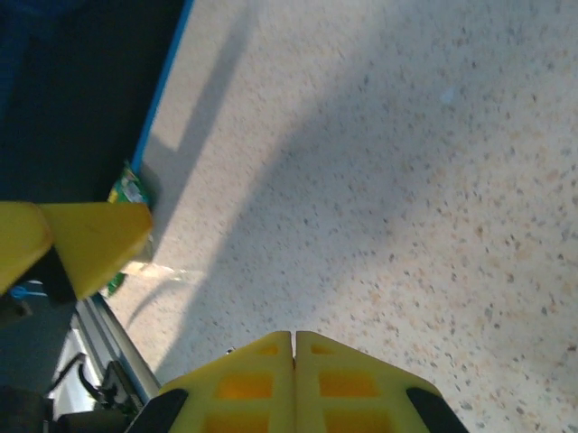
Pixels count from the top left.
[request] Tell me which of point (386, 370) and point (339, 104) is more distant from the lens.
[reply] Point (339, 104) is more distant.
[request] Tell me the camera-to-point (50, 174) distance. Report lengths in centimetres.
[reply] About 52.2 cm.
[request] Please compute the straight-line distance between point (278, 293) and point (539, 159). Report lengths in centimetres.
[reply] Roughly 17.3 cm.
